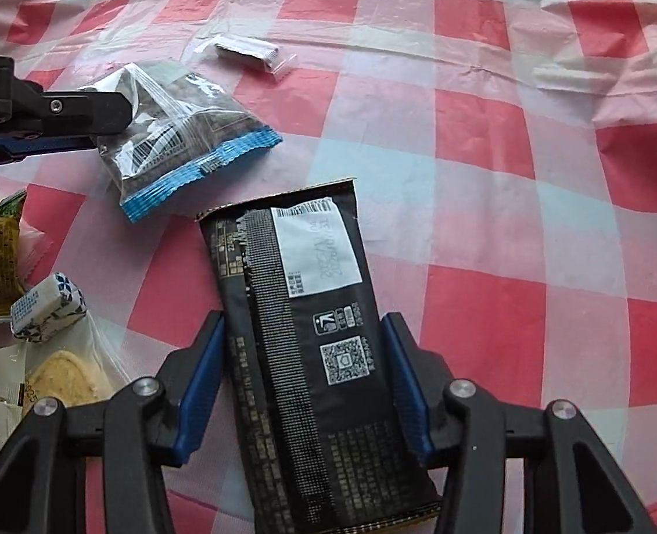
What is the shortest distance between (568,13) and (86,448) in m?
0.344

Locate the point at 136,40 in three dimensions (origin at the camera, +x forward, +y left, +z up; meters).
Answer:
(0.204, 0.146, 0.171)

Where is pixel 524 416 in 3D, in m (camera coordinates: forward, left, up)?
(0.072, -0.047, -0.037)

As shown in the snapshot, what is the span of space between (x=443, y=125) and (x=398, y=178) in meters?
0.045

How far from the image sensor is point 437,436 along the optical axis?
0.072m

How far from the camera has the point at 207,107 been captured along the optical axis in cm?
14.2

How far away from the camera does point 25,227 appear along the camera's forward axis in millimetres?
135

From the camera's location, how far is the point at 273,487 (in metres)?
0.094

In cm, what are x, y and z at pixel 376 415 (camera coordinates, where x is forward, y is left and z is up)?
(10.3, -1.5, -4.6)

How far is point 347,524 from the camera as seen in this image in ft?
0.292

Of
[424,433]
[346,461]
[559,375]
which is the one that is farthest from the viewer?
[559,375]

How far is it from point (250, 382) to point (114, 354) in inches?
2.47

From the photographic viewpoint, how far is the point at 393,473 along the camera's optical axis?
0.314ft

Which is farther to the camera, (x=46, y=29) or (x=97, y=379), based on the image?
(x=46, y=29)

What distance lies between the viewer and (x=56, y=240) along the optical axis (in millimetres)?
142

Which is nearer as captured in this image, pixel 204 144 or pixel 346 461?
pixel 346 461

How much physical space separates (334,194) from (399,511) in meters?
0.116

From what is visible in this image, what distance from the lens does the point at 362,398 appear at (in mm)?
105

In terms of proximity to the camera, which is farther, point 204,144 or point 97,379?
point 204,144

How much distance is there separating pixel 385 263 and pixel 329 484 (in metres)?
0.084

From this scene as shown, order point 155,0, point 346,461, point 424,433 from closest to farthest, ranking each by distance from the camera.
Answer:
point 424,433
point 346,461
point 155,0

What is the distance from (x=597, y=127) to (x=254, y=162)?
210 mm

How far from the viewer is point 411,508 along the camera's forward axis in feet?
0.298
